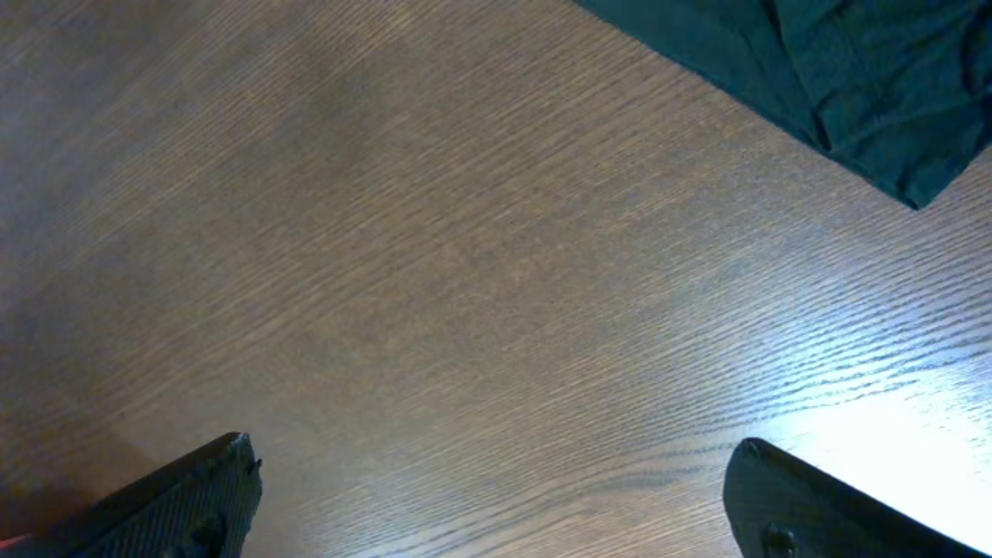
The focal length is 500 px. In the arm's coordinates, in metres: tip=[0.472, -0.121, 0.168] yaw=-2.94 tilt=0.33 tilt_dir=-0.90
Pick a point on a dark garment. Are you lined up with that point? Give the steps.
Dark garment: at (862, 72)
Spot straight below the gripper: (544, 298)
Error right in the image ~ 0.141 m
Error up in the image ~ 0.109 m
Image right, in the arm's axes = (cos(yaw), sin(yaw)) = (cos(-2.94), sin(-2.94)) = (-0.980, -0.200)
Image up, in the arm's axes = (-sin(yaw), cos(yaw)) = (0.200, -0.980)
Move = error right * image right + error up * image up = 0.141 * (-0.980, -0.200) + 0.109 * (0.200, -0.980) = (-0.116, -0.135) m
Target = tip + move = (0.472, -0.121) + (-0.116, -0.135) = (0.356, -0.256) m
Length of the move = sqrt((-0.116)**2 + (-0.135)**2) = 0.178 m
Lined up (within 0.02 m)? 0.178 >= 0.02, so no
